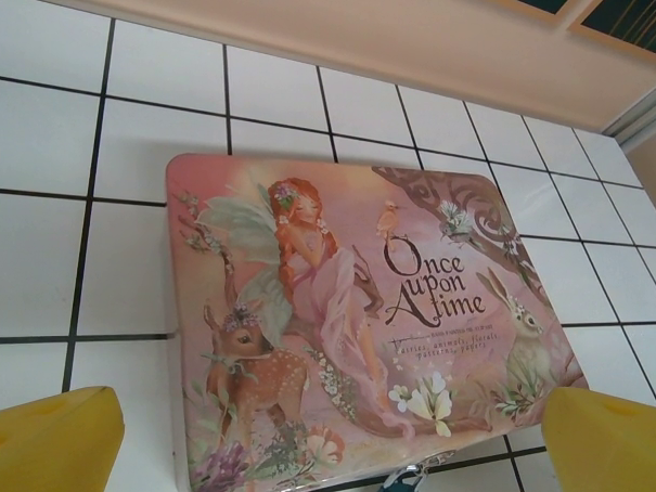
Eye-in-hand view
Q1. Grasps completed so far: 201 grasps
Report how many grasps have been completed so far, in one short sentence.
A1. 201 grasps have been completed so far.

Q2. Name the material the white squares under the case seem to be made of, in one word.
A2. Ceramic

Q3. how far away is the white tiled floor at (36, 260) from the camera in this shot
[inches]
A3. 10.3 inches

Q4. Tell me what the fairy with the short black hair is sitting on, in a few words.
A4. Her hair is long and red.

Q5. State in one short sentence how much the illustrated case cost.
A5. I can't tell its price from the photo.

